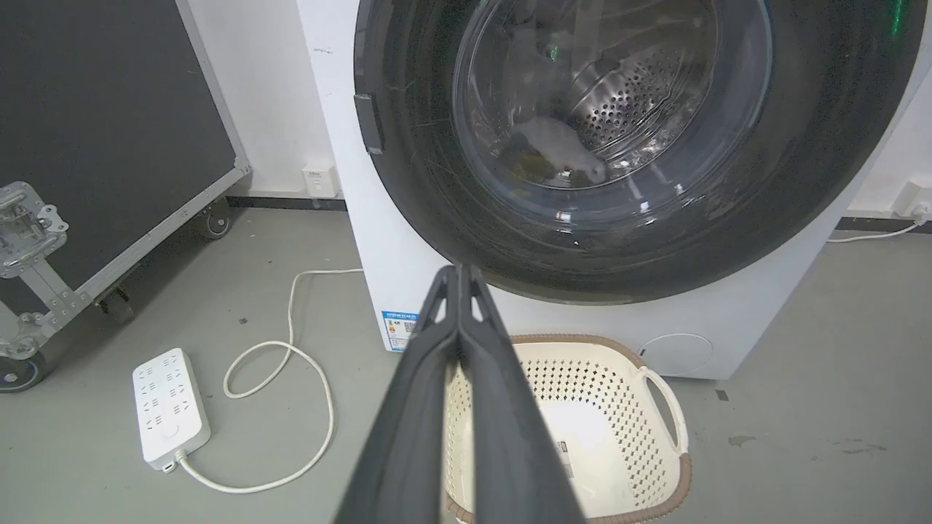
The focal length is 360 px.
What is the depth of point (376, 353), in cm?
70.9
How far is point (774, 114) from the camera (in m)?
0.317
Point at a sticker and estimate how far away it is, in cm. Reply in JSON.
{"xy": [399, 321], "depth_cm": 61.5}
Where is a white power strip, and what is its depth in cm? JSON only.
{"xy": [170, 408], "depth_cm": 60.7}
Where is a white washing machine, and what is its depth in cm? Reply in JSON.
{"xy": [609, 148], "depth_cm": 42.4}
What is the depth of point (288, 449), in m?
0.571
